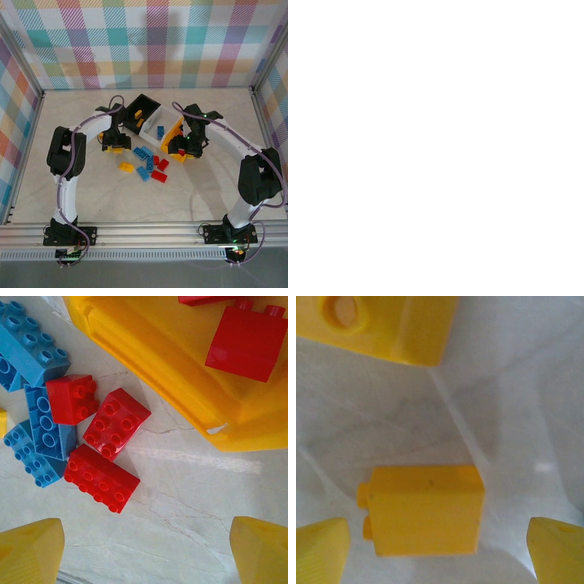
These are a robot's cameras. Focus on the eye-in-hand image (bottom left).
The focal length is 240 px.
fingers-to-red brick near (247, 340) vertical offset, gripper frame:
up 66 millimetres
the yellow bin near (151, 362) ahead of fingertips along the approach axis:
59 millimetres
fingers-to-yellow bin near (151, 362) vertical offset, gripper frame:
up 55 millimetres
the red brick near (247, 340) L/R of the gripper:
right
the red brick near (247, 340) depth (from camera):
114 millimetres
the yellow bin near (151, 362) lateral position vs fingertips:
right 3 millimetres
